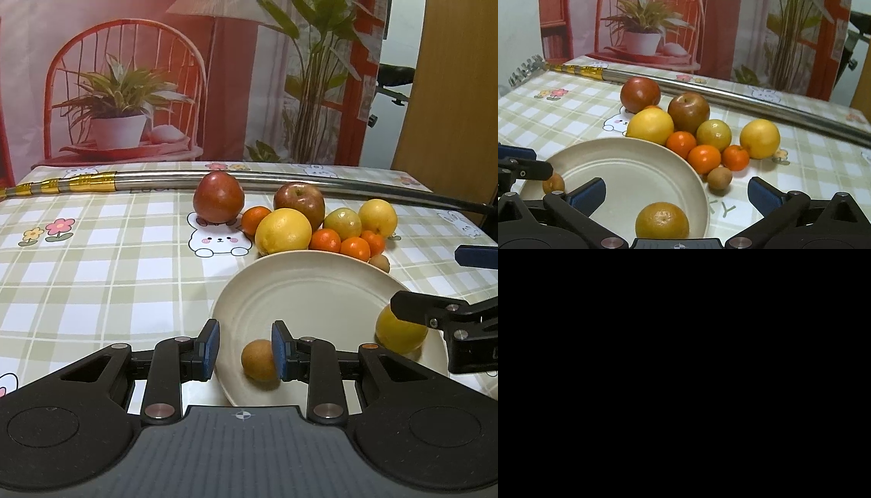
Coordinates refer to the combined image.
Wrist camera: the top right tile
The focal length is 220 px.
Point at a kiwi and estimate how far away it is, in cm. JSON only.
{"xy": [719, 178], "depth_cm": 24.5}
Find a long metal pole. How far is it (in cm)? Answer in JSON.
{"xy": [745, 98], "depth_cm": 40.8}
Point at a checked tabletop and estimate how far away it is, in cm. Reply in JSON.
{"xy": [818, 172], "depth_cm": 28.1}
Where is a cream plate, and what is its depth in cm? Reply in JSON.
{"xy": [629, 166], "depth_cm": 26.9}
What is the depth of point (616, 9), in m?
0.71
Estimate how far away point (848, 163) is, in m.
0.30
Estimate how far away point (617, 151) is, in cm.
27.6
